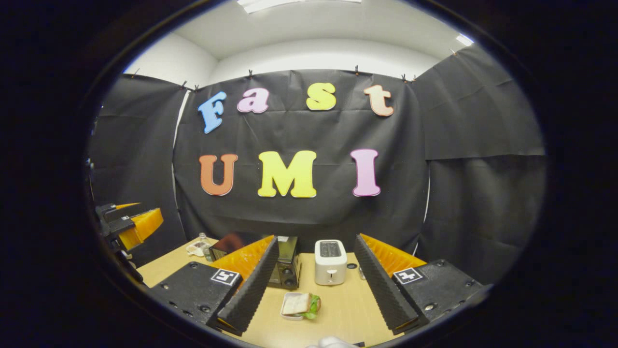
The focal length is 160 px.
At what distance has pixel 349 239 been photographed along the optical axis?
86.2cm

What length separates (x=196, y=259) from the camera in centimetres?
53.9

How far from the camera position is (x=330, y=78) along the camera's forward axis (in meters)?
0.873

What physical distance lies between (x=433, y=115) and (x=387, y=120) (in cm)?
32.8

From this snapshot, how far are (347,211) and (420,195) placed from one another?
0.491 meters

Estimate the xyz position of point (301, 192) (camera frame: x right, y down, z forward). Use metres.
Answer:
(-0.058, 0.098, 0.899)

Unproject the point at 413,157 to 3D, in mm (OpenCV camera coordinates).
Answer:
(637, -145, 809)

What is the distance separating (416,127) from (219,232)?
1.583 m

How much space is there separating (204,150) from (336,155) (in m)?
0.920

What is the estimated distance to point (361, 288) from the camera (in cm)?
42.8

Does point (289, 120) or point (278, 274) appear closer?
point (278, 274)

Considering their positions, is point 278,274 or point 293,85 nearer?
point 278,274

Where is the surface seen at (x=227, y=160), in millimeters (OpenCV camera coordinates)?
(-550, -127, 905)

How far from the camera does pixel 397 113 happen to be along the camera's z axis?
0.826 meters

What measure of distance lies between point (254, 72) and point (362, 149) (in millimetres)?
1084

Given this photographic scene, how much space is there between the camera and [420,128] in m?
0.798

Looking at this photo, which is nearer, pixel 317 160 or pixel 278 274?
pixel 278 274

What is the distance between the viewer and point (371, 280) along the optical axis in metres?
0.083

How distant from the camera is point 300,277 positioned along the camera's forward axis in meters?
0.546

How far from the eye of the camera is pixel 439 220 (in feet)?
2.025

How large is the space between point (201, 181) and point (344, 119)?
1092 mm
